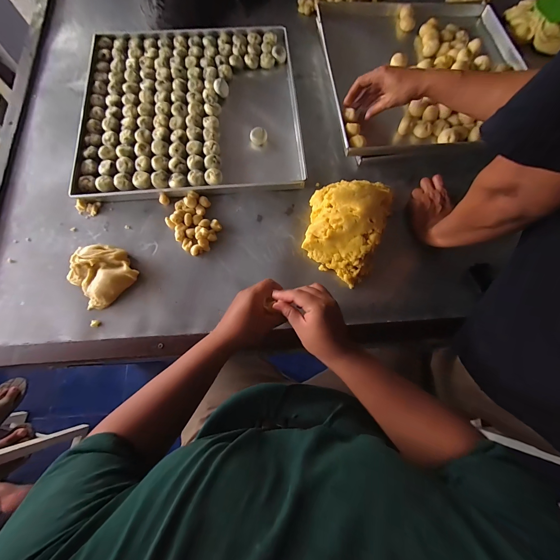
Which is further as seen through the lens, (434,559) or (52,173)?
(52,173)

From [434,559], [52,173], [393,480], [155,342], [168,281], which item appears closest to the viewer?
[434,559]

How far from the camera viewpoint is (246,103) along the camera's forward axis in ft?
2.26

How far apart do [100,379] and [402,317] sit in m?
1.32

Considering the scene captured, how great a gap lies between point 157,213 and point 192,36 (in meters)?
0.53

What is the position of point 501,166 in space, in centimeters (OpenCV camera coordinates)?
(25.0, -12.9, 30.1)

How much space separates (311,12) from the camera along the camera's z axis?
78.7 centimetres

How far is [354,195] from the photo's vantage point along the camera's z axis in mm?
520

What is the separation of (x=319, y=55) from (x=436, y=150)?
46.0 cm

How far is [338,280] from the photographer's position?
0.55 m

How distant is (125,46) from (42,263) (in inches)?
23.88

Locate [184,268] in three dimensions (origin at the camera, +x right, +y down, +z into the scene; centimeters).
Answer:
(-19.8, -2.4, 54.9)

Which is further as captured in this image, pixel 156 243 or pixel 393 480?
pixel 156 243

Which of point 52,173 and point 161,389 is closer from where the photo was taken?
point 161,389

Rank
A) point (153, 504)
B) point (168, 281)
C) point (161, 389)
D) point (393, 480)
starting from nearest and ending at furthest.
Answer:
point (153, 504) < point (393, 480) < point (161, 389) < point (168, 281)

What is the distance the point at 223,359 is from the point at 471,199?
429mm

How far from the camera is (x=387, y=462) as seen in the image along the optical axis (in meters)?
0.27

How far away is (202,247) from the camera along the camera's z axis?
0.56 metres

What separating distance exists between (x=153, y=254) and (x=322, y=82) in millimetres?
645

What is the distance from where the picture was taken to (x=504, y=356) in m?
0.39

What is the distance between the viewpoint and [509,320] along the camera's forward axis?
37.7 centimetres

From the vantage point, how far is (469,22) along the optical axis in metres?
0.81

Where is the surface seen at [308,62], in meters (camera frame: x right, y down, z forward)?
(0.079, -0.603, 0.739)
